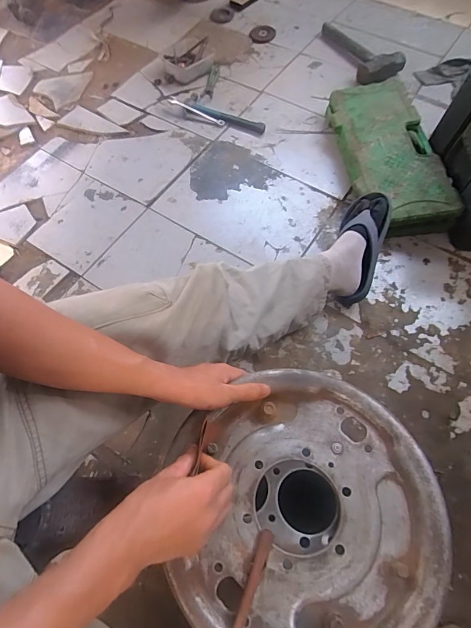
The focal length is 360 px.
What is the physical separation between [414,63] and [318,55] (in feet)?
1.02

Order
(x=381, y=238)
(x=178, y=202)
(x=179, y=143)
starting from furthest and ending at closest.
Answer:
(x=179, y=143), (x=178, y=202), (x=381, y=238)

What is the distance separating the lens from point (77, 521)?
1.311 feet

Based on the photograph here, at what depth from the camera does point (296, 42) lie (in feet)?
4.23

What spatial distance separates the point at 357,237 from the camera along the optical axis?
777mm

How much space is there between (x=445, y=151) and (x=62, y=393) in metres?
1.04

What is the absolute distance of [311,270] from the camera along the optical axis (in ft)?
2.26

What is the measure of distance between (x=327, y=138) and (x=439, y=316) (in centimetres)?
58.2

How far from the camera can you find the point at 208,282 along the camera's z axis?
48.8 centimetres

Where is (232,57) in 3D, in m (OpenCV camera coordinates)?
(-0.017, -0.874, 1.257)

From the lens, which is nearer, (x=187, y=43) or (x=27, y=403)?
(x=27, y=403)

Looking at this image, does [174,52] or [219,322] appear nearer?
[219,322]

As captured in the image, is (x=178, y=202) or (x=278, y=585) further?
(x=178, y=202)

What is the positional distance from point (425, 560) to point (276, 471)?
0.16 m

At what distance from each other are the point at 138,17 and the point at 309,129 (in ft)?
2.83

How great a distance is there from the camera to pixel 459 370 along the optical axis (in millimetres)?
773

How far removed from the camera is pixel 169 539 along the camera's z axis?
0.30 metres

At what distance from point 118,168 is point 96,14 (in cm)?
88.5

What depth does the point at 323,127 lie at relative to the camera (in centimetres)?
108.2

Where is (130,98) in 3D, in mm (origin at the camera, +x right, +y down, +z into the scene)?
(-336, -681, 1130)

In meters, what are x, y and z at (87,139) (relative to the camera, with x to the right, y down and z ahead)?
(-0.445, -0.517, 1.050)

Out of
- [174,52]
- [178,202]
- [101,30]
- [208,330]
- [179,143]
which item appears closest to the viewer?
[208,330]

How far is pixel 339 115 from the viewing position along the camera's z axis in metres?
1.04
